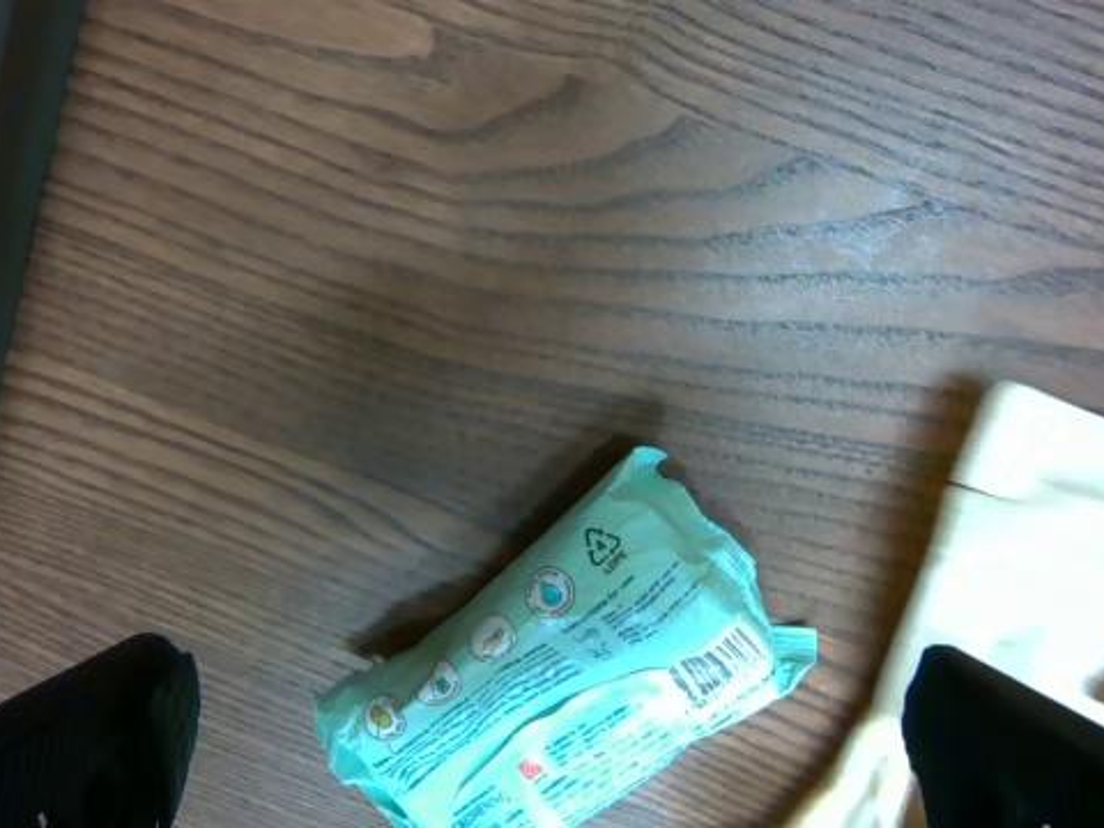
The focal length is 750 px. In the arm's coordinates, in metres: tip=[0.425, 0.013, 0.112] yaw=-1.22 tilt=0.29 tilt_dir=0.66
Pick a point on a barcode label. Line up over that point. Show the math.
Barcode label: pixel (725, 670)
Spot straight below the gripper: (577, 461)
Offset right in the picture ~ 0.041 m
Offset up in the picture ~ -0.050 m
Picture right, in the arm's axes = (cos(yaw), sin(yaw)) = (cos(-1.22), sin(-1.22)) = (0.344, -0.939)
Picture up, in the arm's axes = (-sin(yaw), cos(yaw)) = (0.939, 0.344)
Move = offset right * picture right + offset up * picture up = 0.041 * (0.344, -0.939) + (-0.050) * (0.939, 0.344) = (-0.033, -0.056) m
Target = tip + move = (0.425, 0.013) + (-0.033, -0.056) = (0.392, -0.043) m
Distance to move = sqrt((-0.033)**2 + (-0.056)**2) = 0.065 m
Already lined up (within 0.02 m)? 0.065 >= 0.02, so no
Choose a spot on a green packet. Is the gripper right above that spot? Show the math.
Green packet: pixel (612, 652)
Spot straight below the gripper: (577, 461)
Offset right in the picture ~ 0.011 m
Offset up in the picture ~ -0.045 m
Picture right, in the arm's axes = (cos(yaw), sin(yaw)) = (cos(-1.22), sin(-1.22)) = (0.344, -0.939)
Picture up, in the arm's axes = (-sin(yaw), cos(yaw)) = (0.939, 0.344)
Move = offset right * picture right + offset up * picture up = 0.011 * (0.344, -0.939) + (-0.045) * (0.939, 0.344) = (-0.038, -0.026) m
Target = tip + move = (0.425, 0.013) + (-0.038, -0.026) = (0.387, -0.013) m
Distance to move = sqrt((-0.038)**2 + (-0.026)**2) = 0.046 m
Lined up (within 0.02 m)? 0.046 >= 0.02, so no
